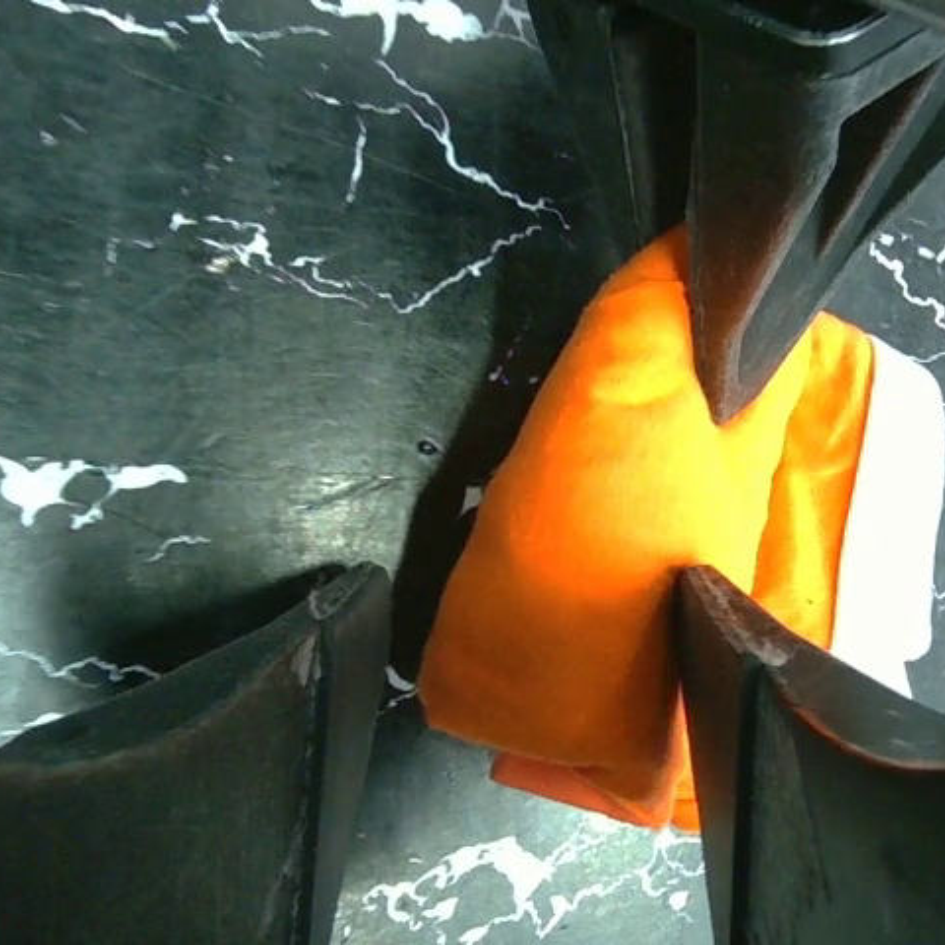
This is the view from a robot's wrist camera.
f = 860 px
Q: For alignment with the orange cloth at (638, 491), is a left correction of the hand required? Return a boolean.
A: false
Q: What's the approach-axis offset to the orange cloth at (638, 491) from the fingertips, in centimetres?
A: 0.9 centimetres
